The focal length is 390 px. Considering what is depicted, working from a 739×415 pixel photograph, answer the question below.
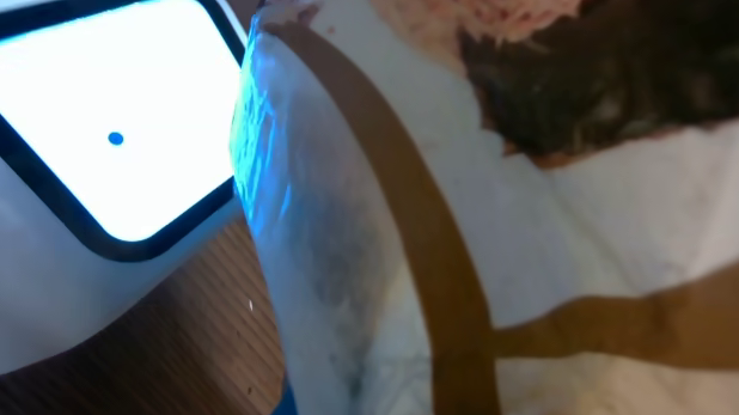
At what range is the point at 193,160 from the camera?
5.11 inches

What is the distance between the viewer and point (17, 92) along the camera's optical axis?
9.8 centimetres

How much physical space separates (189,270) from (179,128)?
0.104 metres

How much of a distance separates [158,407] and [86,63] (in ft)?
0.487

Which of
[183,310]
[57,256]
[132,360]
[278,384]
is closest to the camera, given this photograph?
[57,256]

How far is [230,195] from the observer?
139 millimetres

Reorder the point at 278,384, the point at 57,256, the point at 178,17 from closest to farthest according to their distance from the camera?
the point at 57,256 < the point at 178,17 < the point at 278,384

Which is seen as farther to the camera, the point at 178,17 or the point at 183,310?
the point at 183,310

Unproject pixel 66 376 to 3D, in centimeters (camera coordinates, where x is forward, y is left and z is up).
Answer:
(14.9, 11.8, -6.6)

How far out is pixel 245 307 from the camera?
0.231 m

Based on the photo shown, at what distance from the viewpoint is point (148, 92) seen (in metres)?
0.121

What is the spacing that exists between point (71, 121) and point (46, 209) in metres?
0.025

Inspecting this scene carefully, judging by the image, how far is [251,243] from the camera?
0.247 m

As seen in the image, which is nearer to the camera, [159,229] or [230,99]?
[159,229]

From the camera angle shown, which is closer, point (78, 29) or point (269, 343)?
point (78, 29)

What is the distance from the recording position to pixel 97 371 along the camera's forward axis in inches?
6.21

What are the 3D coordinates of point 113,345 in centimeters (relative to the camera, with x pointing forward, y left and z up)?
(16.5, 11.1, -5.9)

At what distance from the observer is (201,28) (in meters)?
0.136

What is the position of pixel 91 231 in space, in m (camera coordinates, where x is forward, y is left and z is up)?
(0.107, 0.078, -0.007)

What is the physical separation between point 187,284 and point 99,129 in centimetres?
11.2

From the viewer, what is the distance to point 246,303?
0.763ft

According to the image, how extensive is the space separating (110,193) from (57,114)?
0.024m

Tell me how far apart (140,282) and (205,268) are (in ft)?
0.330
